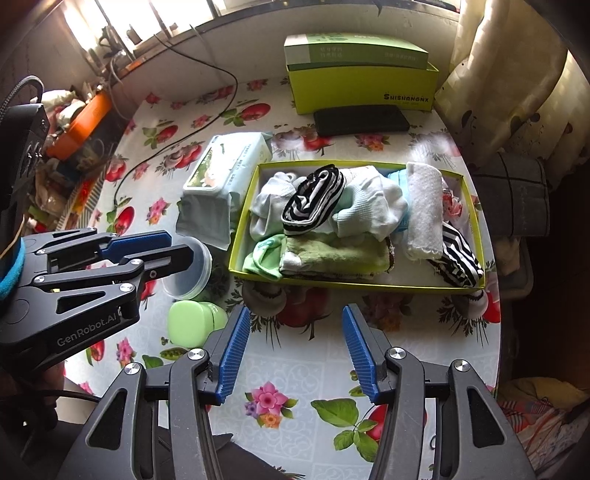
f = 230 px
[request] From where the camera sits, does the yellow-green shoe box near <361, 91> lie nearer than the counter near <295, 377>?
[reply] No.
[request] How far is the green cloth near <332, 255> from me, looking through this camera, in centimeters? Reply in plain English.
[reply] Seen from the camera, the green cloth near <332, 255> lies at a depth of 20.5 cm.
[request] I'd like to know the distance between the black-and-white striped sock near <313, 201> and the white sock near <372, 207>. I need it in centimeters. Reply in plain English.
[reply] The actual distance between the black-and-white striped sock near <313, 201> and the white sock near <372, 207> is close to 5.5 cm.
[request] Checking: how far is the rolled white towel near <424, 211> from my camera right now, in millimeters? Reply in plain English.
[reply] The range from the camera to the rolled white towel near <424, 211> is 200 mm.
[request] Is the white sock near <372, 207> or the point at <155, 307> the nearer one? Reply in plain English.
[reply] Out of the white sock near <372, 207> and the point at <155, 307>, closest to the camera is the white sock near <372, 207>.
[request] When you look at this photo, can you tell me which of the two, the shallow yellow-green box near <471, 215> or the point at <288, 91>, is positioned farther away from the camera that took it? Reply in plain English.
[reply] Looking at the shallow yellow-green box near <471, 215> and the point at <288, 91>, the one further back is the point at <288, 91>.
